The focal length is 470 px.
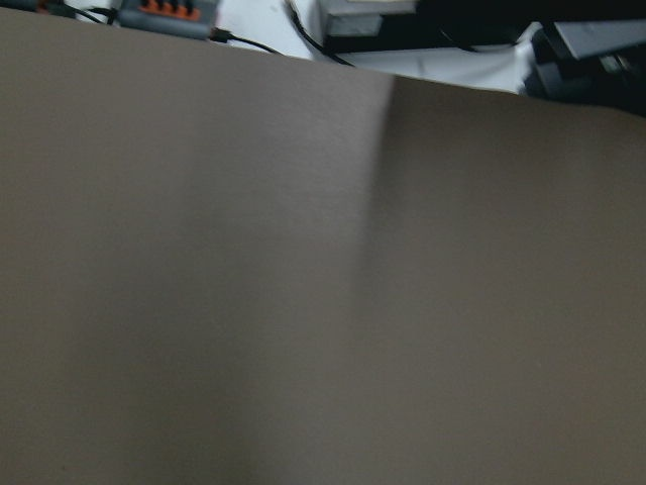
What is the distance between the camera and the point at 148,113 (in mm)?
383

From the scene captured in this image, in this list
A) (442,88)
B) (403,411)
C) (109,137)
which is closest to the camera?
(403,411)

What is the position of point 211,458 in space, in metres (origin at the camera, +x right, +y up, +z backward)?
(-0.081, -0.155, -0.334)

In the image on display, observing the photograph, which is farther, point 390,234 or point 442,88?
point 442,88

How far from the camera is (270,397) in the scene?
34.6 centimetres

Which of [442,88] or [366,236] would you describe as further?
[442,88]

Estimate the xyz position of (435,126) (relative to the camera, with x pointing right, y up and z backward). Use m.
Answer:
(0.096, 0.098, -0.403)

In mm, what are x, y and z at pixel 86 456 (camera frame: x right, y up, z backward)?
(-167, -151, -327)

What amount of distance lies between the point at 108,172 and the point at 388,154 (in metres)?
0.23

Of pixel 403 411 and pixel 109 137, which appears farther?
pixel 109 137

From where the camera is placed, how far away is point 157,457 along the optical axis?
33.1cm

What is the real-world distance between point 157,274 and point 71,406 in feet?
0.36

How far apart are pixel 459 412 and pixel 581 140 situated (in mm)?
258

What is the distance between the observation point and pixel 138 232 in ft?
1.19

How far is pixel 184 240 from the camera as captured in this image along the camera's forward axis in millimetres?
364

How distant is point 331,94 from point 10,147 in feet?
0.86

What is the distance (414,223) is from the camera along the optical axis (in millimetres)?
383

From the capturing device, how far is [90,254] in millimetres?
356

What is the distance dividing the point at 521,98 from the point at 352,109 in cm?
15.3

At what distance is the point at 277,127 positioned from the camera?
39.0cm

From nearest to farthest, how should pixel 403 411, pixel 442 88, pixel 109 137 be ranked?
pixel 403 411
pixel 109 137
pixel 442 88

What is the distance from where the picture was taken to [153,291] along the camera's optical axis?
1.163 feet

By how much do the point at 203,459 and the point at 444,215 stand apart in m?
0.26
